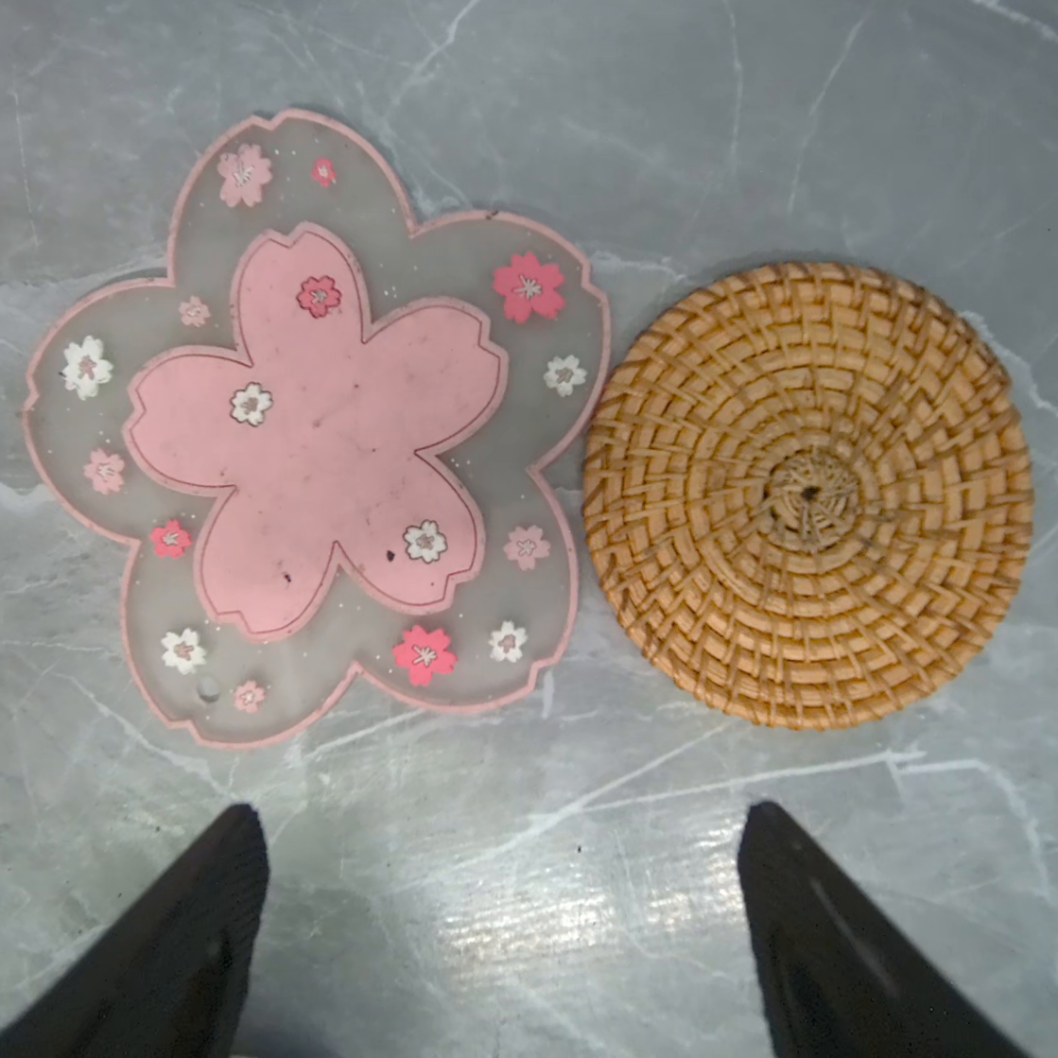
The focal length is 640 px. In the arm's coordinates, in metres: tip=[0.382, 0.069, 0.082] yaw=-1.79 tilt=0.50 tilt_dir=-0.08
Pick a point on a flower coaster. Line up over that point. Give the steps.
Flower coaster: pixel (318, 435)
Spot straight below the gripper: (515, 689)
Offset right in the picture: about -0.051 m
Offset up in the picture: about 0.062 m
Picture right, in the arm's axes = (cos(yaw), sin(yaw)) = (cos(-1.79), sin(-1.79)) = (-0.217, -0.976)
Picture up, in the arm's axes = (-sin(yaw), cos(yaw)) = (0.976, -0.217)
Move = offset right * picture right + offset up * picture up = -0.051 * (-0.217, -0.976) + 0.062 * (0.976, -0.217) = (0.072, 0.036) m
Target = tip + move = (0.382, 0.069) + (0.072, 0.036) = (0.454, 0.105) m
Length of the move = sqrt(0.072^2 + 0.036^2) = 0.080 m
Lined up before the move (within 0.02 m)? 0.080 >= 0.02, so no
